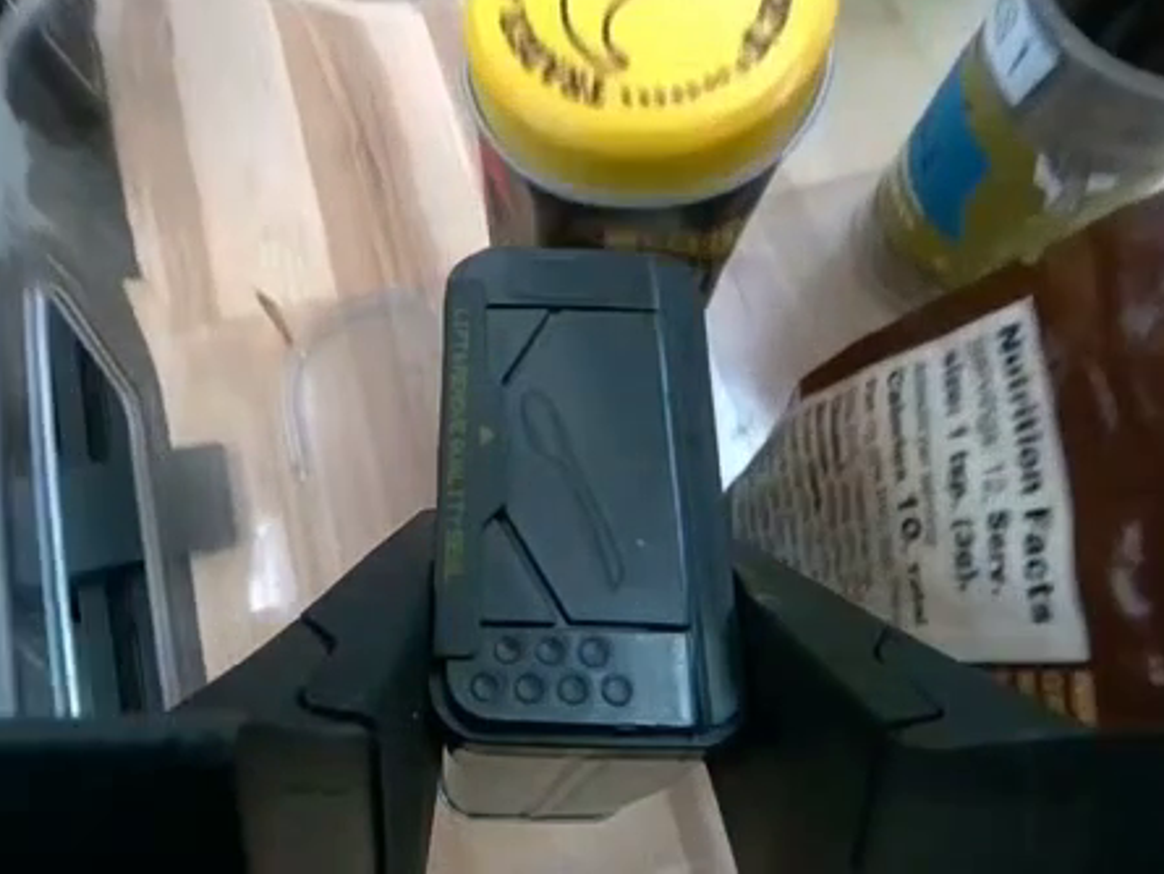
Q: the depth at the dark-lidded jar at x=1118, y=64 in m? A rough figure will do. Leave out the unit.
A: 0.13
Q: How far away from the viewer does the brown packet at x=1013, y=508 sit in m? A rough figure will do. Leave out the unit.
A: 0.09
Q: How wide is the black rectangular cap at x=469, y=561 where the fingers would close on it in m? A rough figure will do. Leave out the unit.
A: 0.03
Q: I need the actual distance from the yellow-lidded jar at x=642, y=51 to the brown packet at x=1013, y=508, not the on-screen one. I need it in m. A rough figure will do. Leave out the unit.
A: 0.07
